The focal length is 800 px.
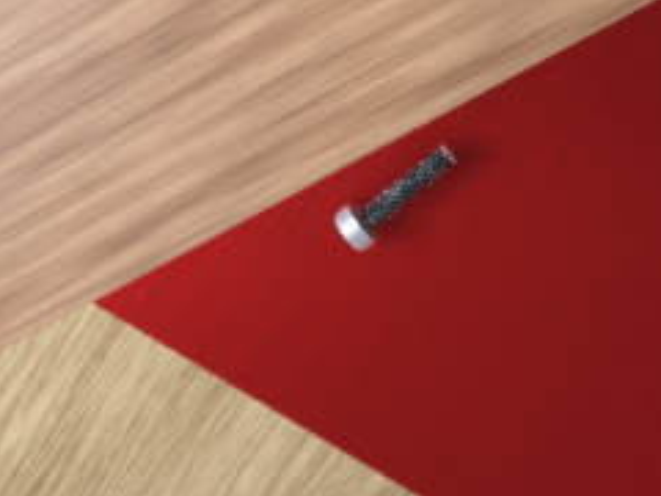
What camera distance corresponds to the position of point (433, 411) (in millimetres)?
362

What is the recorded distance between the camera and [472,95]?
30.9 centimetres

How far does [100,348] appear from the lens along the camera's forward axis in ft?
4.684

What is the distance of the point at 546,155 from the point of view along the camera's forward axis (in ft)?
1.038

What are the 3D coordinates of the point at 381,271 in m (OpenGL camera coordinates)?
(0.023, -0.009, -0.340)

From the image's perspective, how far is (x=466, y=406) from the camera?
0.360 meters

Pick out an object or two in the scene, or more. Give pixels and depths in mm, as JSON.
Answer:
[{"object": "bolt", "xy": [389, 199], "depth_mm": 315}]

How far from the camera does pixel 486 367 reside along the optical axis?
1.156 ft

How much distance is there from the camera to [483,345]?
349 mm

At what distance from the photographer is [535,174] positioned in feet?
1.049
